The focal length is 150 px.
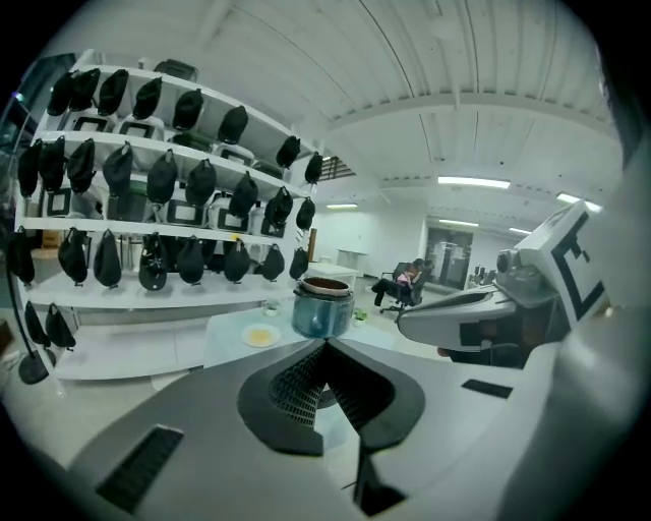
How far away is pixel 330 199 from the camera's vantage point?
18.105 feet

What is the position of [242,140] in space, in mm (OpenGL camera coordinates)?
(-736, 1100, -1070)

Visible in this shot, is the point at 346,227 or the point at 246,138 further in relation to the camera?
the point at 346,227

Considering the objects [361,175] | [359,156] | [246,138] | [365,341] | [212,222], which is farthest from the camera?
[361,175]

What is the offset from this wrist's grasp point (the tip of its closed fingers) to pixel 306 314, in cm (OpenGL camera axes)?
(-7.8, -15.0, -47.5)

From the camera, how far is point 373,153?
2.512 m

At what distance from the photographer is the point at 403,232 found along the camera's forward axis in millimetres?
4286

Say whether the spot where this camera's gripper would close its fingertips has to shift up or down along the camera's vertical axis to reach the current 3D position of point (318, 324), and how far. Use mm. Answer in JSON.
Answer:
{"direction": "down", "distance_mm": 183}

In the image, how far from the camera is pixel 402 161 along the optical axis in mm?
2520

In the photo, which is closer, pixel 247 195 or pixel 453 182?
pixel 247 195

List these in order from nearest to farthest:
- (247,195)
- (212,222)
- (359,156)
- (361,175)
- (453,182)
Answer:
(247,195), (212,222), (453,182), (359,156), (361,175)

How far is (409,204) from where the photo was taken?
4181mm

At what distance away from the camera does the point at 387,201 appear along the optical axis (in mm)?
4252

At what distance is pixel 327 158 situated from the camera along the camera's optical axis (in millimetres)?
4512

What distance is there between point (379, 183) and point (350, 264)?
99.52 inches

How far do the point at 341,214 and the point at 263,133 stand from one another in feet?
15.027

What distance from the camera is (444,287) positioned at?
4.394m

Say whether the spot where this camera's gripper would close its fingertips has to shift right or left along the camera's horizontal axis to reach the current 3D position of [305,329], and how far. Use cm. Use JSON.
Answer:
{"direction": "left", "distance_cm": 8.4}

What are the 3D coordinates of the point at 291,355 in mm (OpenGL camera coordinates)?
(-18, -52, -77)

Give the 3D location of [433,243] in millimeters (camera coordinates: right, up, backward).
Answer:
(3711, 664, -4580)

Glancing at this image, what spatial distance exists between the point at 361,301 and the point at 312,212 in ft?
8.405

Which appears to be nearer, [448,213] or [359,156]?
[359,156]

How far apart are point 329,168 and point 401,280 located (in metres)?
4.095

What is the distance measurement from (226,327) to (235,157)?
3.669 feet

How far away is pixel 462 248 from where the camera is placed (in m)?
4.073

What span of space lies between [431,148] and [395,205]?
8.412 feet

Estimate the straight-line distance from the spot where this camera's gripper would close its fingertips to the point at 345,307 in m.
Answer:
0.496
